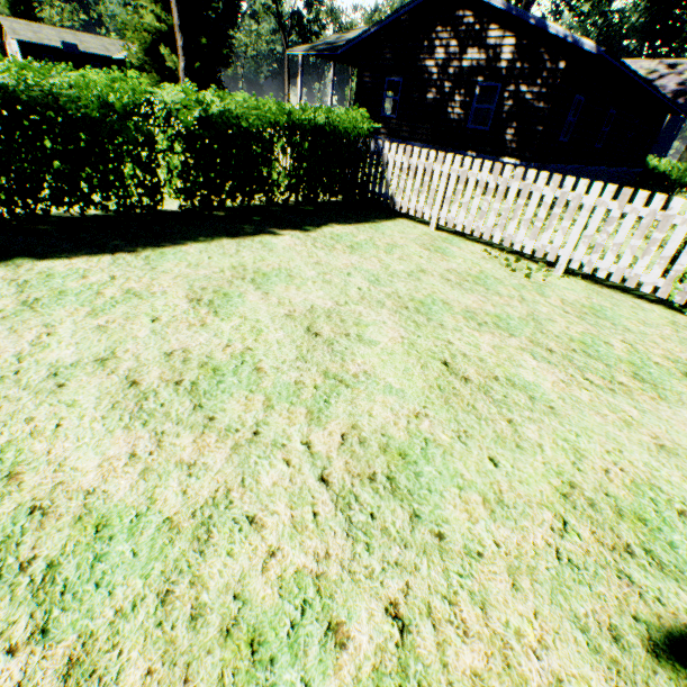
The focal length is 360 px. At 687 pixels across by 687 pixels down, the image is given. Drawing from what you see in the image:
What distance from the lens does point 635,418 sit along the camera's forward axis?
2881 mm

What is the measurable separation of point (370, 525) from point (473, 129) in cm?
1731

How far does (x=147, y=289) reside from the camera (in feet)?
12.2

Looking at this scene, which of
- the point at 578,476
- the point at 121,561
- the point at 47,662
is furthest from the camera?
the point at 578,476

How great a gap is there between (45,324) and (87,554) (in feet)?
7.29

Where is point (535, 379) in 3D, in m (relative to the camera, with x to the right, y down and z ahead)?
(1.70, 0.31, 3.18)

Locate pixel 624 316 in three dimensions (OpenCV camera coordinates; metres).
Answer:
(3.66, -0.36, 4.66)

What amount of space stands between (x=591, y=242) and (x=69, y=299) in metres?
9.73

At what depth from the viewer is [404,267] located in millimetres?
5234

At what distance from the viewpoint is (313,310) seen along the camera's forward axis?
376 cm

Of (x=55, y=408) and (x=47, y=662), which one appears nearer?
(x=47, y=662)

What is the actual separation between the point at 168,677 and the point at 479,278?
5165mm

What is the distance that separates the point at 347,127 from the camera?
7040mm

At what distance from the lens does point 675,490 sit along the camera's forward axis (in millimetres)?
2306

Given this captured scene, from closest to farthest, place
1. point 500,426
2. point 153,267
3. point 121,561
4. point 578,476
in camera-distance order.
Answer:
point 121,561 < point 578,476 < point 500,426 < point 153,267

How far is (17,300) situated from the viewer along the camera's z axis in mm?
3248

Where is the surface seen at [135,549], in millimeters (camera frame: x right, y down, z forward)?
(-939, 927, 1647)

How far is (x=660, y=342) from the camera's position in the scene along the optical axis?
413 centimetres

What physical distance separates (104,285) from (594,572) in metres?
4.50

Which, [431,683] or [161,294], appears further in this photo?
[161,294]

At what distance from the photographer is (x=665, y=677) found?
1480mm

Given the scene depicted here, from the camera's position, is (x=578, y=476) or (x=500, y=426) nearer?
(x=578, y=476)

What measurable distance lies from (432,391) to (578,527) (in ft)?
4.01
